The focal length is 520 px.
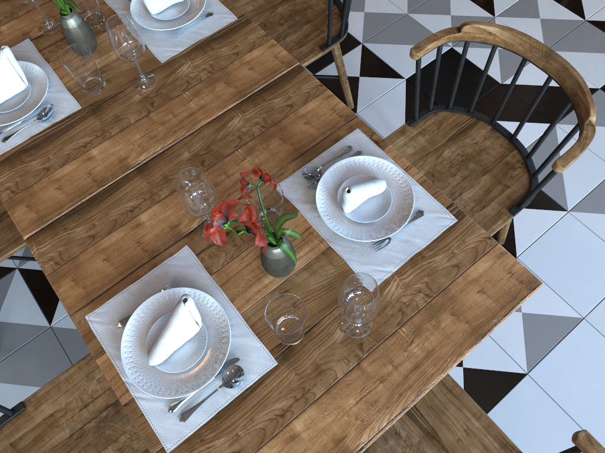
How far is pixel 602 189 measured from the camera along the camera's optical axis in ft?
6.87

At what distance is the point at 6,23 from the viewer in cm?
161

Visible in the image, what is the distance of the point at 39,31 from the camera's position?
159 centimetres

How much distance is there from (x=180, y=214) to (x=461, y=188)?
847mm

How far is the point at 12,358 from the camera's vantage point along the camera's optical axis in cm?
189

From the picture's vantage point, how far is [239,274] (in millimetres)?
1184

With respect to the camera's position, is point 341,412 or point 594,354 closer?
point 341,412

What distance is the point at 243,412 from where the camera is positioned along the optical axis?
1.04m

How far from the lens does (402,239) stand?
3.95 ft

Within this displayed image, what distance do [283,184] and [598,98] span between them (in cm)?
174

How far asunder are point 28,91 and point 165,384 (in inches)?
36.7

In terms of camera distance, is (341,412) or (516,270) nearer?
(341,412)

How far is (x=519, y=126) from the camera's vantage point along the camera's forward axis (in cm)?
160

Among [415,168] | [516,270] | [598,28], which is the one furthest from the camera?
[598,28]

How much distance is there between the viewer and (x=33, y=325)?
6.38ft

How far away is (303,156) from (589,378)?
1.27 metres

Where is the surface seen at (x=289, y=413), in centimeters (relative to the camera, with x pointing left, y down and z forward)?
(3, 42, 104)

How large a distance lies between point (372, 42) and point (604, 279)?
4.75ft

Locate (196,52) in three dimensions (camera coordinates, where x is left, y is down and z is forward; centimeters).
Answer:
(31, -44, 152)

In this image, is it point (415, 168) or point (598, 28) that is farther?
point (598, 28)

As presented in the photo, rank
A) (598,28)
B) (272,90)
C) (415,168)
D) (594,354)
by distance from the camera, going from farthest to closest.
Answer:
(598,28)
(594,354)
(272,90)
(415,168)

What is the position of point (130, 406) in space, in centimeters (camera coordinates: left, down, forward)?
(35, 41, 106)

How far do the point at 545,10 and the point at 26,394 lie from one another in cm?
280
